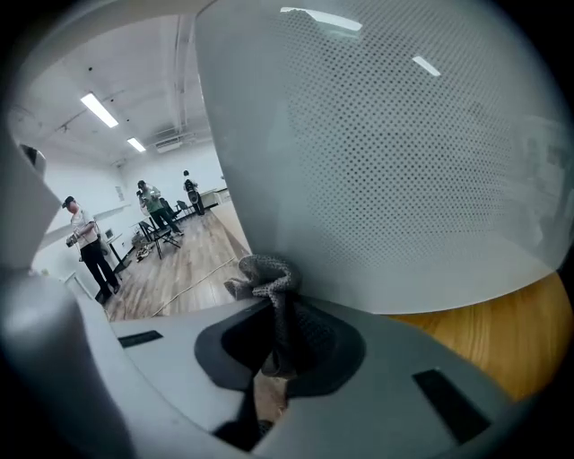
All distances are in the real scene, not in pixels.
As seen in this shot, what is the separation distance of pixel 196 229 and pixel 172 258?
1.35 meters

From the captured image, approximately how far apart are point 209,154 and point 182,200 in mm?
2102

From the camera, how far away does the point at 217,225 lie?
9.930ft

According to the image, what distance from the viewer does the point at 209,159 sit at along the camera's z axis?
15.232 ft

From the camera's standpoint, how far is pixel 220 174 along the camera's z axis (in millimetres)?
5016

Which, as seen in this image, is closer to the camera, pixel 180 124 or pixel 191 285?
pixel 191 285

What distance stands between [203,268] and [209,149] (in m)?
5.06

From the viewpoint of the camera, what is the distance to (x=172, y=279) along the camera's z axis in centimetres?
143.6

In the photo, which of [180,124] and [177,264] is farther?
[180,124]

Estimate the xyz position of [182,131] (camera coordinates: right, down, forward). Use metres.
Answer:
(-3.822, -3.476, 3.594)

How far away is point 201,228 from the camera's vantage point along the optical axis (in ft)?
10.31

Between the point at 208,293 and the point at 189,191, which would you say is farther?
the point at 189,191

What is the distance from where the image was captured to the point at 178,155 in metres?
3.96

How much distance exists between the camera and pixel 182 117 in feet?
9.69

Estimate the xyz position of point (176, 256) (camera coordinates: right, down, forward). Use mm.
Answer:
(-1964, 547, 1976)

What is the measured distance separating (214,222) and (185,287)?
2.26 meters

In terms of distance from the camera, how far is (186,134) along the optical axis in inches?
147.24

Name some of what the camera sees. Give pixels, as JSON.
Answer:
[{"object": "grey cloth", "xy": [265, 279]}]
